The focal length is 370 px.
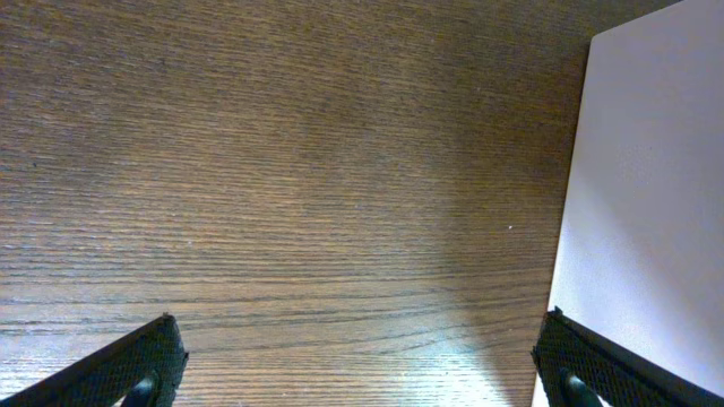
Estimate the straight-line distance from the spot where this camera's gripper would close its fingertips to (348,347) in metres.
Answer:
0.07

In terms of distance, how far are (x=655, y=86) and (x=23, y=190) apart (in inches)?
8.94

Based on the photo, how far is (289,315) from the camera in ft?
0.50

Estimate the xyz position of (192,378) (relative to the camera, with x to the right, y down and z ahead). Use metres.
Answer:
(-0.069, 0.070, 0.147)

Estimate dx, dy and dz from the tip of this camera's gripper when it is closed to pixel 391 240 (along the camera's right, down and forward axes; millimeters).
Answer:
(13, -19, 60)

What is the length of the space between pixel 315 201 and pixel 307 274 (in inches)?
1.18

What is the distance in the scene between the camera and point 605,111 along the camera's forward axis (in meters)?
0.15

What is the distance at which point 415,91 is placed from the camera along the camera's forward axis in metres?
0.15

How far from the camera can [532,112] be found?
6.32 inches

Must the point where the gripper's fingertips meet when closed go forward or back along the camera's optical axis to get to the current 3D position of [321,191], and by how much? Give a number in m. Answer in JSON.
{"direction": "forward", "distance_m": 0.053}

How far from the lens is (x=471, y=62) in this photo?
153mm

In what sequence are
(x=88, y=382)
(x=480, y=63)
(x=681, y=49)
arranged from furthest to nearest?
(x=480, y=63) → (x=681, y=49) → (x=88, y=382)

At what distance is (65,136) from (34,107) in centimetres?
1.3

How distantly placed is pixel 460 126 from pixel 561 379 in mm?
102

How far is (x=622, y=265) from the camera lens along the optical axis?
135 millimetres

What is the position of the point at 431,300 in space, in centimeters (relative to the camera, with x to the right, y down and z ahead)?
(3.0, 4.2, 16.2)

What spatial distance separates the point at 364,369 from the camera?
0.16m

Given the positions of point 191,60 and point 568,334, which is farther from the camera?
point 191,60

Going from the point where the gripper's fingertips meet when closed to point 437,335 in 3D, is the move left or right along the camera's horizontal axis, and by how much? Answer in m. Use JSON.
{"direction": "right", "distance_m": 0.034}

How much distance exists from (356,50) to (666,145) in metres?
0.11

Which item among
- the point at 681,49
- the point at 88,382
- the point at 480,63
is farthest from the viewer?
the point at 480,63

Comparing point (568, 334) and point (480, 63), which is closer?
point (568, 334)

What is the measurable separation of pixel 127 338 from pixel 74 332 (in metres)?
0.09

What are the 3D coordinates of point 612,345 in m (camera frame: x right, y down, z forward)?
(0.050, 0.029, 0.073)

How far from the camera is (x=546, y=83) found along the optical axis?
16.0 cm

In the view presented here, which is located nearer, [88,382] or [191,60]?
[88,382]

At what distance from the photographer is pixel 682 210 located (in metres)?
0.12
